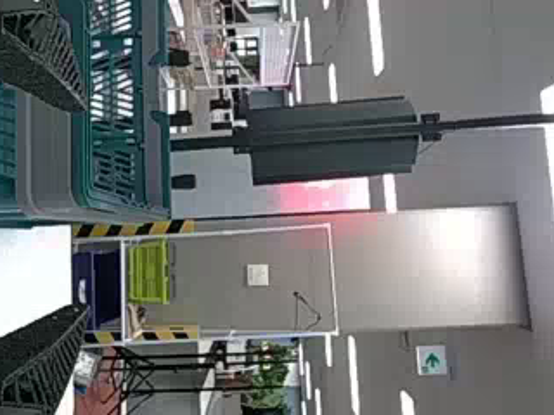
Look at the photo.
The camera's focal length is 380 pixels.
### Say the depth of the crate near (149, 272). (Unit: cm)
about 197 cm

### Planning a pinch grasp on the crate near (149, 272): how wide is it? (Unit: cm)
about 21 cm

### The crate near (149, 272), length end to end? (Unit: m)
about 0.32 m

